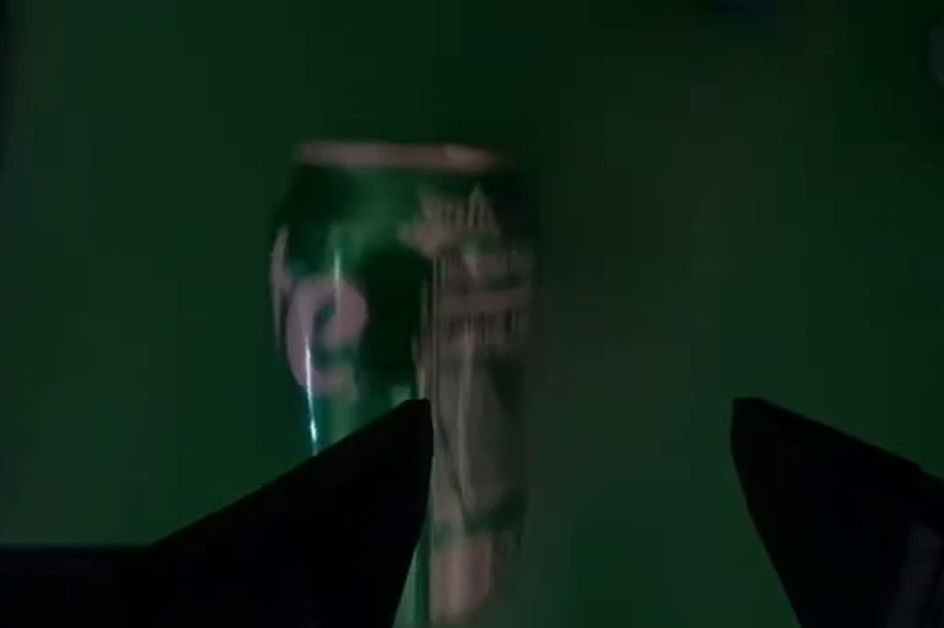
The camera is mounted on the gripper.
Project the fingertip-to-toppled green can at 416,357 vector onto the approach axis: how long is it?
1.8 in

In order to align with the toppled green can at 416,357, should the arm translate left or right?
Left

